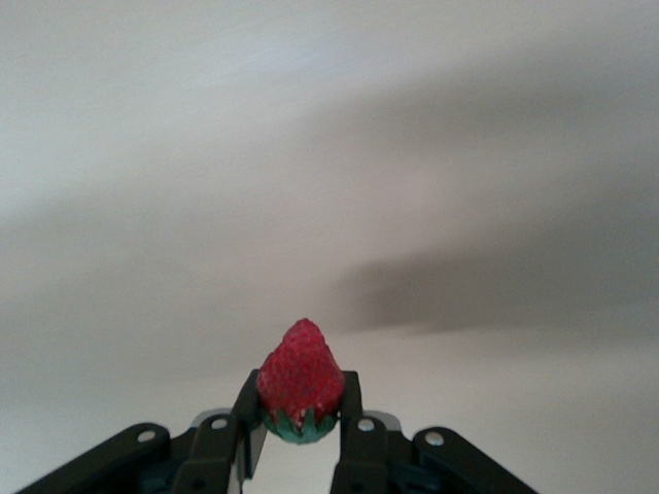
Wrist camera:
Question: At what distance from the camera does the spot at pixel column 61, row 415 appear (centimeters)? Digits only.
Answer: 29.9

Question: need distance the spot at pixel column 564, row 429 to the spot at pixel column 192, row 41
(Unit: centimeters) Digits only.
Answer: 28.9

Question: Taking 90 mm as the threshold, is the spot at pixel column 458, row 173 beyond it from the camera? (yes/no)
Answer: Yes.

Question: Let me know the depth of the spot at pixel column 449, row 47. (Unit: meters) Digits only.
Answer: 0.166

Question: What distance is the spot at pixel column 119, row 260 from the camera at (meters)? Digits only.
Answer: 0.235

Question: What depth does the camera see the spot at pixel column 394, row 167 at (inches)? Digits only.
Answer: 7.4

